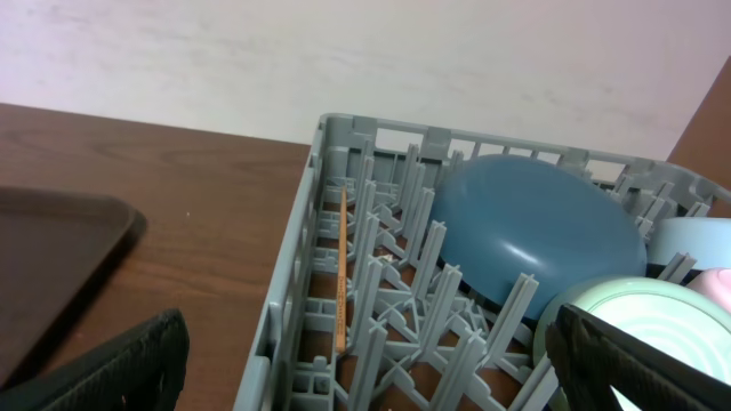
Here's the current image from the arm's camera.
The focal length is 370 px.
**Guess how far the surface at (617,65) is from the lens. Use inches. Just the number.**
21.6

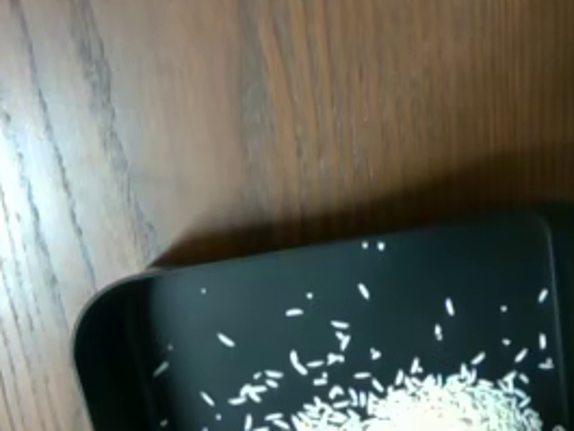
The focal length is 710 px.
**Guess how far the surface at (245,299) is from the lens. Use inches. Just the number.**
10.7

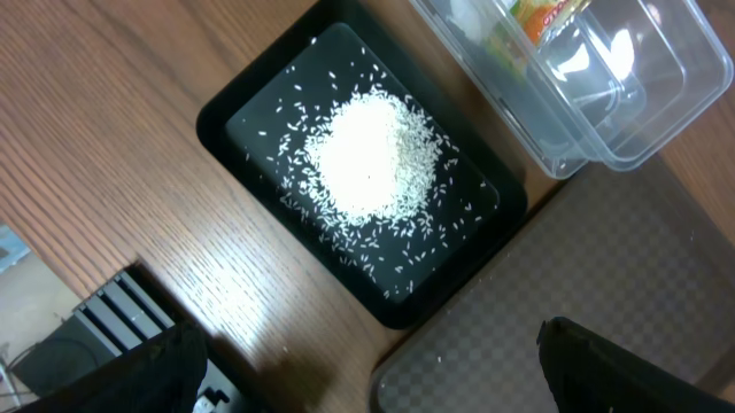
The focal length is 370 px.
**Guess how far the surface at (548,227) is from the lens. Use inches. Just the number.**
15.5

